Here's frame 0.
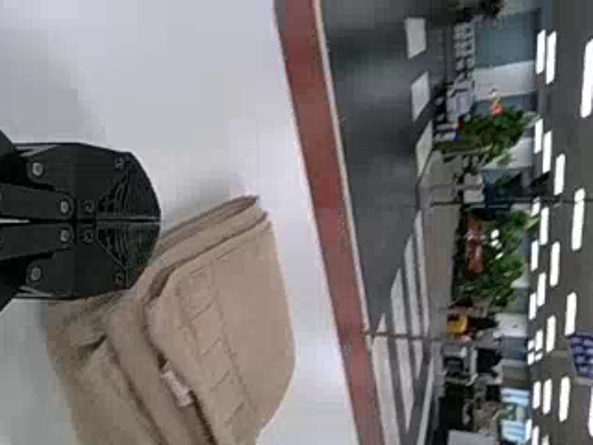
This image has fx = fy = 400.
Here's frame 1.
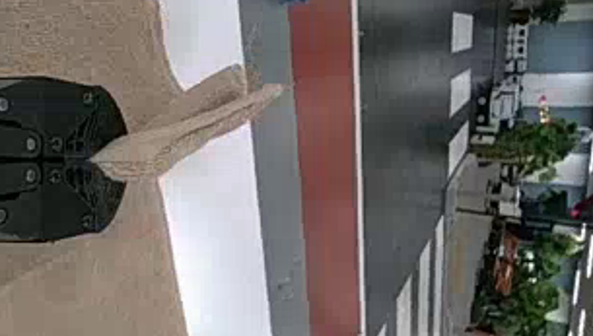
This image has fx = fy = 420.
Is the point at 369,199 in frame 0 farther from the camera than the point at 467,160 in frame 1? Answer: No
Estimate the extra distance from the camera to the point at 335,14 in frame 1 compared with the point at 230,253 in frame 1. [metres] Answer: 2.23 metres
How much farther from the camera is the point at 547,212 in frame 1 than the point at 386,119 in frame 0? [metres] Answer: 1.30 metres
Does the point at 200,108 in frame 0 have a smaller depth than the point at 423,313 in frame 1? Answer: Yes
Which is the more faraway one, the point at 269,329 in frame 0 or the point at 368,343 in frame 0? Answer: The point at 368,343 in frame 0
